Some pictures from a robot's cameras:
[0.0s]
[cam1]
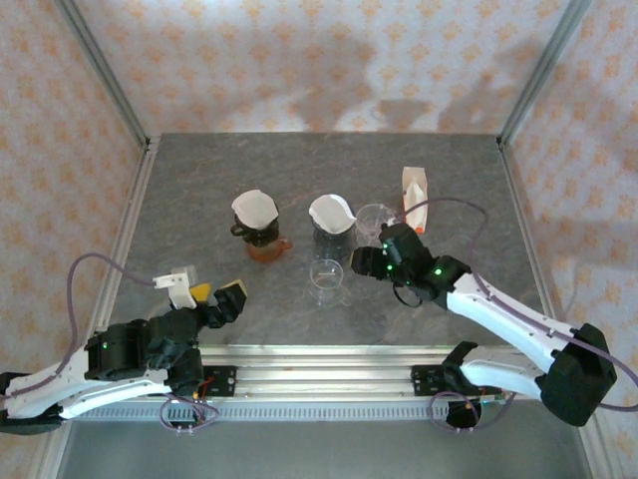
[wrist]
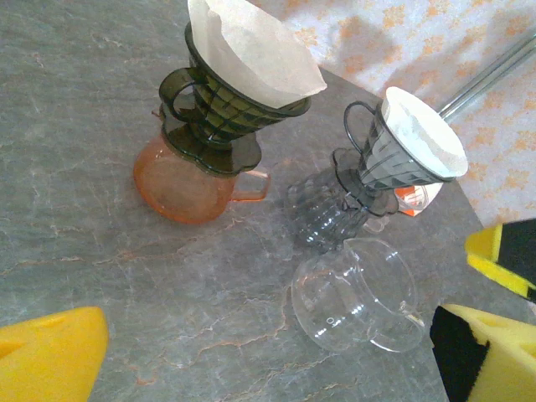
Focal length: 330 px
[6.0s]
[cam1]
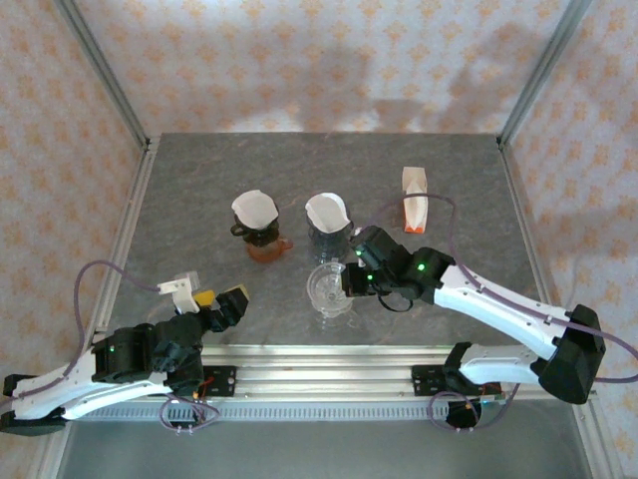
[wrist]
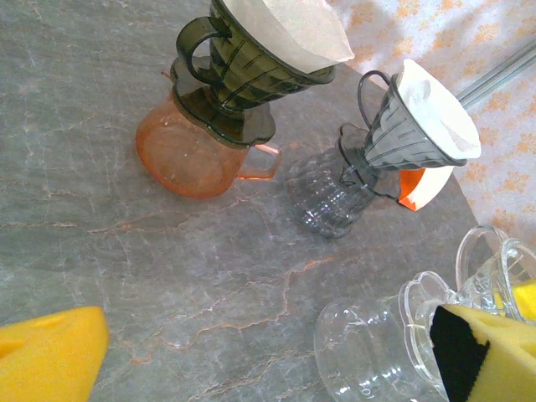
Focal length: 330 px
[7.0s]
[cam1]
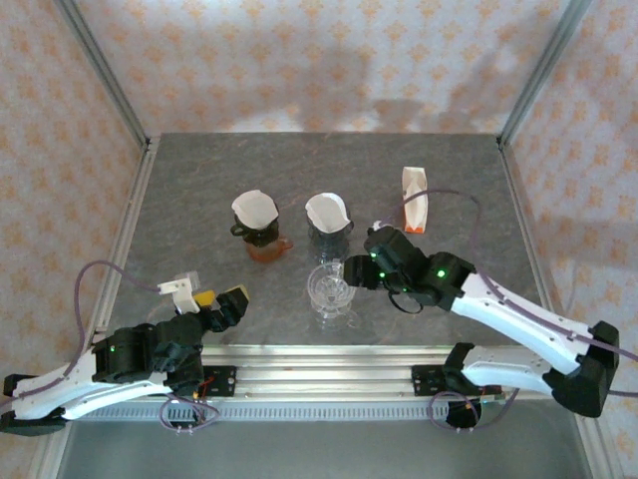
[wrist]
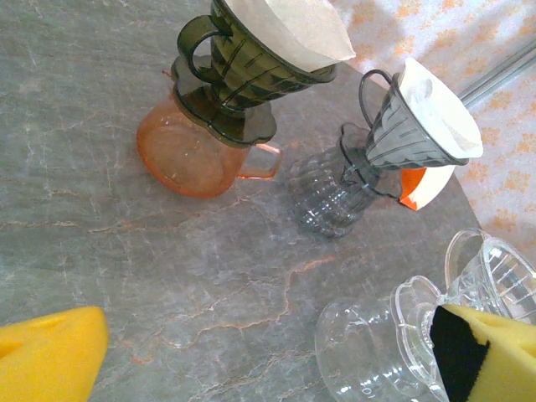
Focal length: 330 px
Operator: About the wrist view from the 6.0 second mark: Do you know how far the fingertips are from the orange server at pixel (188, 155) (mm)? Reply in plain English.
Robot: Straight-line range from the fingertips to the orange server at pixel (188, 155): 260 millimeters.
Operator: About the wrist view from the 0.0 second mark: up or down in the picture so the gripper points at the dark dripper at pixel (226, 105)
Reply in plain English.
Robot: Judging by the wrist camera, the tool tip reaches alignment with the dark dripper at pixel (226, 105) by moving up.
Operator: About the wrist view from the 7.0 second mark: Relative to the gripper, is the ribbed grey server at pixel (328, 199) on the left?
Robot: nope
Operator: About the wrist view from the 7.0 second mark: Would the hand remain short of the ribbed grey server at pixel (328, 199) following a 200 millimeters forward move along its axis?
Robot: yep
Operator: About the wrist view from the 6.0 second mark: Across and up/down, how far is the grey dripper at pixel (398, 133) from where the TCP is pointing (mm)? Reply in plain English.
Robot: To aim the arm at the grey dripper at pixel (398, 133), jog it 113 millimeters right and 1 millimeter up.
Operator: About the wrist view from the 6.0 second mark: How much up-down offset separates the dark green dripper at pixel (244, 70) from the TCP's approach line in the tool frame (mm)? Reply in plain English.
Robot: Looking through the wrist camera, the vertical separation between the gripper's forward line and the dark green dripper at pixel (244, 70) is 56 millimeters up.
